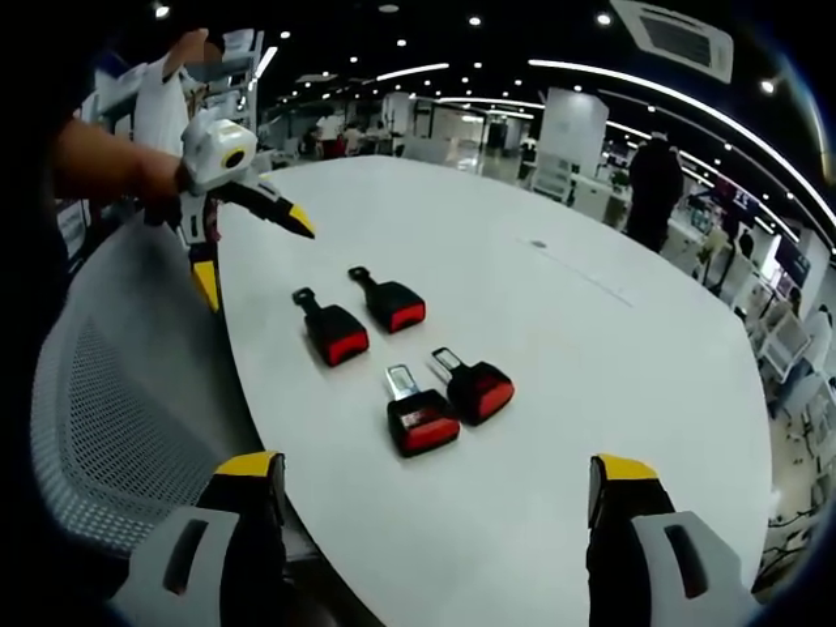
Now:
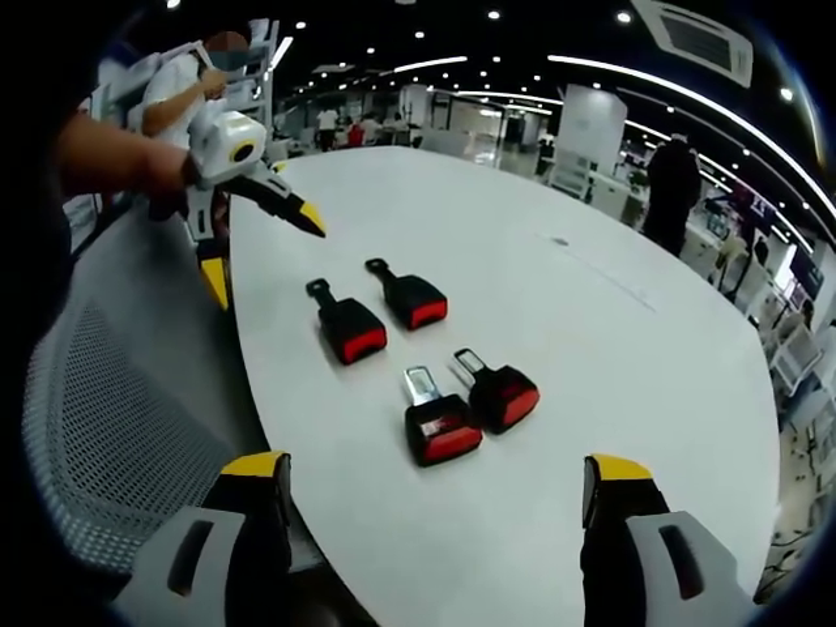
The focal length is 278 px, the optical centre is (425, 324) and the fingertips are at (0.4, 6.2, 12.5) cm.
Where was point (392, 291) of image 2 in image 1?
[373, 297]
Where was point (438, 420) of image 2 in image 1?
[417, 412]
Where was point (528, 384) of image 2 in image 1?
[502, 378]
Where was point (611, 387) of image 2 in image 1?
[590, 381]
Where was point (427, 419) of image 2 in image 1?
[407, 412]
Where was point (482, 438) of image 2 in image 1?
[460, 429]
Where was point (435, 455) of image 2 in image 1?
[416, 445]
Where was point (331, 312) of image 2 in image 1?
[316, 318]
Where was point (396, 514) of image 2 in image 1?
[382, 503]
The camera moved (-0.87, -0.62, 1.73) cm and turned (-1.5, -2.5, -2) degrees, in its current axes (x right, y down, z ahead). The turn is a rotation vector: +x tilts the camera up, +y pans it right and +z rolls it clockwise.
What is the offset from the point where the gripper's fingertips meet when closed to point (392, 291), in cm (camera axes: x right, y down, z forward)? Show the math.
In image 1: (373, 297)
Lens distortion: small
With the camera's turn undone = (373, 297) rotated by (1.5, 2.5, 2) degrees = (386, 288)
Shift in x = 386 - 392 = -6 px, too small to triangulate
Depth by eye ~ 31.7 cm
Right of the camera = (x - centre x) * depth / focal length = (392 - 425) * 31.7 / 278 = -3.8 cm
Down from the camera = (y - centre y) * depth / focal length = (291 - 324) * 31.7 / 278 = -3.8 cm
Offset = (right, down, depth) - fingertips = (-3.8, -3.8, 31.7) - (0.4, 6.2, 12.5) = (-4.2, -10.0, 19.2) cm
Is that point where the fingertips would close? no
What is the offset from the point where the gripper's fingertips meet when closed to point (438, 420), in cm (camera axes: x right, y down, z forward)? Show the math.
In image 1: (417, 412)
Lens distortion: small
With the camera's turn undone = (417, 412) rotated by (1.5, 2.5, 2) degrees = (426, 404)
Shift in y = 404 - 420 = -16 px
Pixels from centre = 404 - 324 = 80 px
Depth = (focal length * move down - pixels from centre * move ahead) / shift = (278 * (-0.62) - 80 * 1.73) / (-16) = (-172.36 - 138.4) / (-16) = -310.76 / (-16) = 19.4 cm
Right of the camera ~ 1.0 cm
Down from the camera ~ 6.9 cm
Offset = (right, down, depth) - fingertips = (1.0, 6.9, 19.4) - (0.4, 6.2, 12.5) = (0.6, 0.7, 6.9) cm
Is that point where the fingertips would close? no
